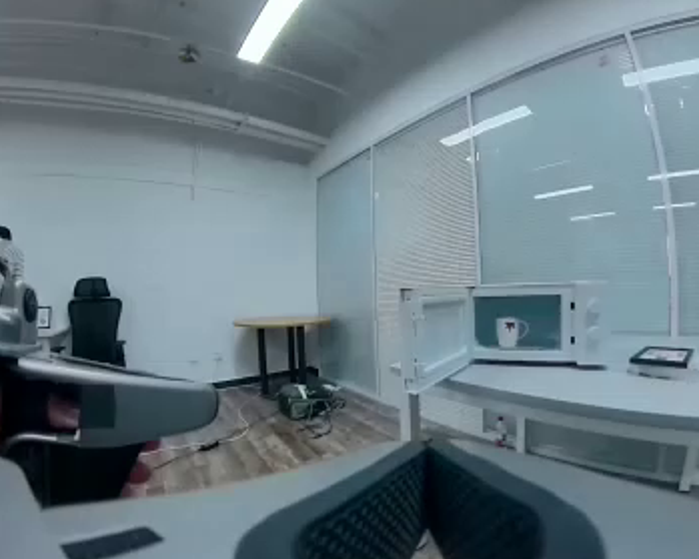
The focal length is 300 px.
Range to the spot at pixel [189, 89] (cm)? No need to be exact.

290

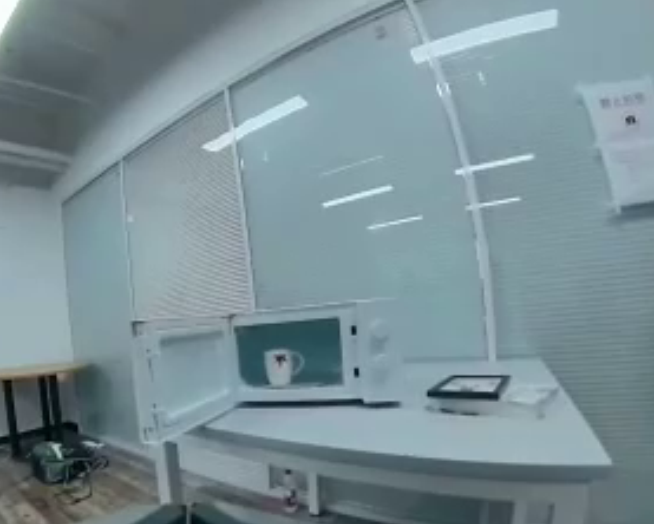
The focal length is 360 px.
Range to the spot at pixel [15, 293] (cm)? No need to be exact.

236

